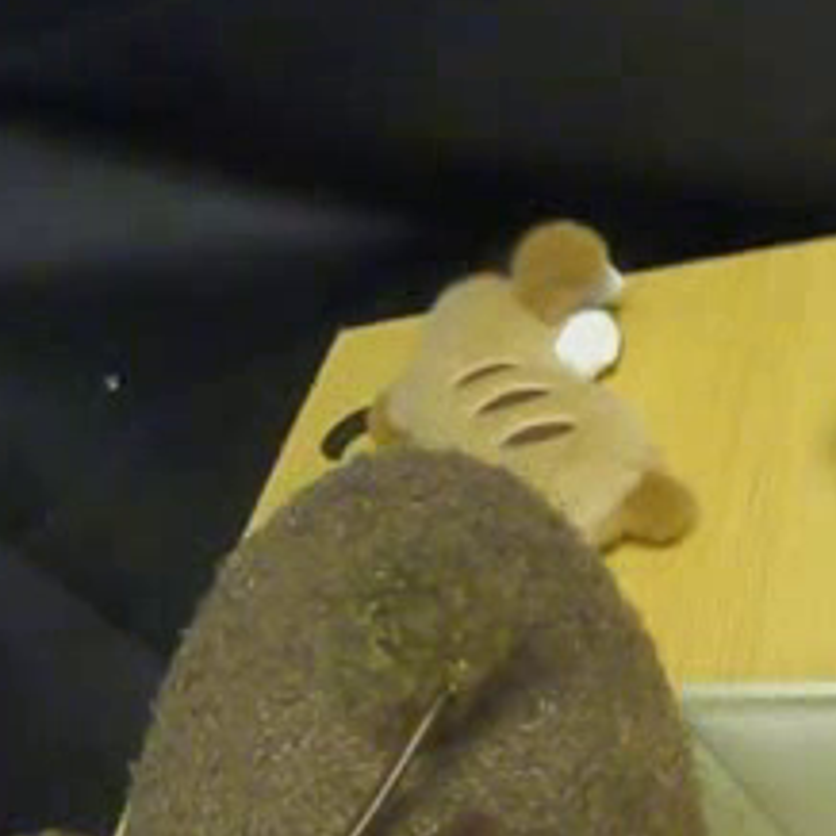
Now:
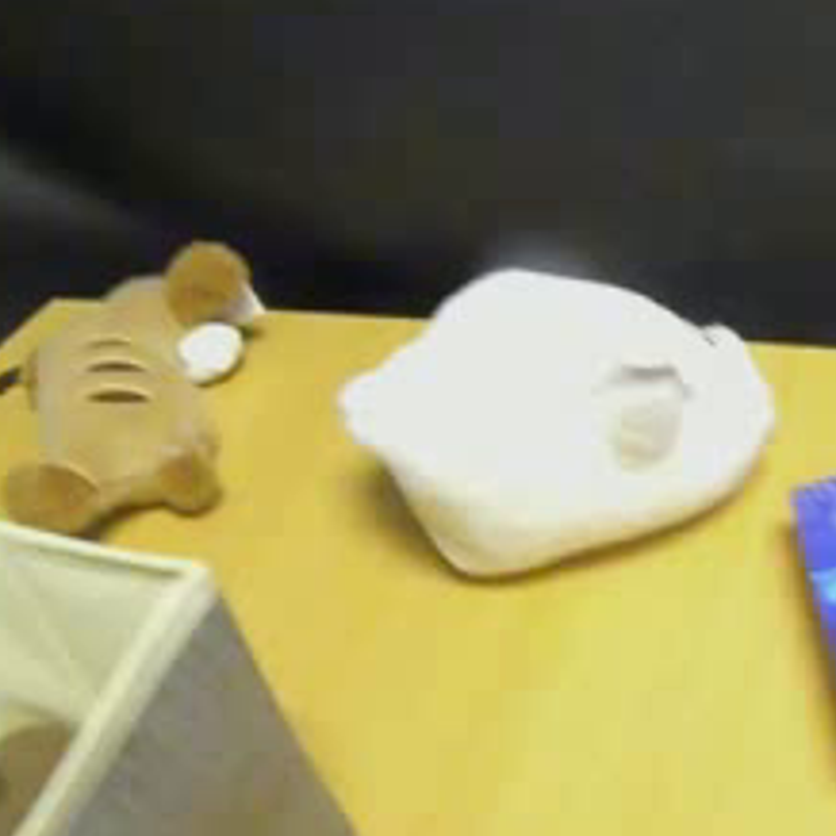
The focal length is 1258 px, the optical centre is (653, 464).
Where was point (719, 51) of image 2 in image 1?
out of view
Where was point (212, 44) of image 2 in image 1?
out of view
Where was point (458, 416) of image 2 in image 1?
out of view
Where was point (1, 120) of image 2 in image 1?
[214, 147]
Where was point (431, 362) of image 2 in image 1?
out of view
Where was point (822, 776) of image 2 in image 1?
out of view
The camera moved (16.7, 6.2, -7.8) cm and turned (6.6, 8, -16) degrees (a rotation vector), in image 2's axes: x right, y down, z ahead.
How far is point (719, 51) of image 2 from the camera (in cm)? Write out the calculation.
Match in image 1: out of view, so can't triangulate
Depth by eye ≈ 69.0 cm
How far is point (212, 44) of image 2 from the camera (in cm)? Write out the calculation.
Match in image 1: out of view, so can't triangulate
Depth by eye ≈ 75.0 cm
